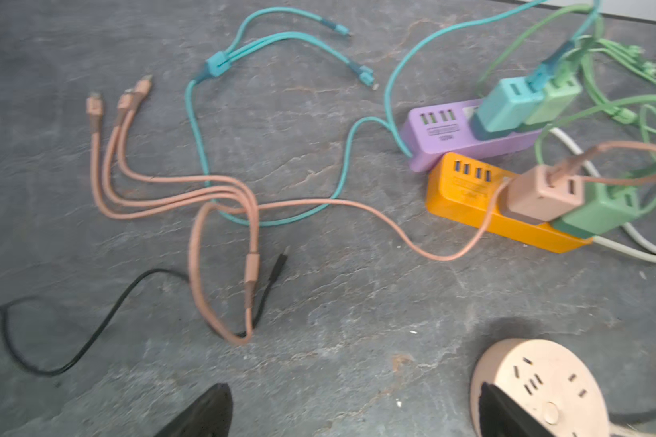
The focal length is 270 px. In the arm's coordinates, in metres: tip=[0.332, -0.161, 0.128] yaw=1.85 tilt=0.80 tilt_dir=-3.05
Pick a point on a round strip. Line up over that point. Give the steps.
Round strip: pixel (554, 393)
Spot straight below the gripper: (321, 364)
Gap right in the image ≈ 0.178 m
Gap up in the image ≈ -0.022 m
Image right, in the arm's axes = (cos(yaw), sin(yaw)) = (cos(1.85), sin(1.85)) = (-0.276, 0.961)
Image up, in the arm's axes = (-sin(yaw), cos(yaw)) = (-0.961, -0.276)
Move = gap right × image right + gap up × image up = 0.178 × (-0.276, 0.961) + (-0.022) × (-0.961, -0.276) = (-0.028, 0.177) m
Target = tip + move = (0.332, -0.161) + (-0.028, 0.177) = (0.304, 0.016) m
Length of the move = √((-0.028)² + 0.177²) = 0.179 m
Already lined up (within 0.02 m)? 0.179 ≥ 0.02, so no
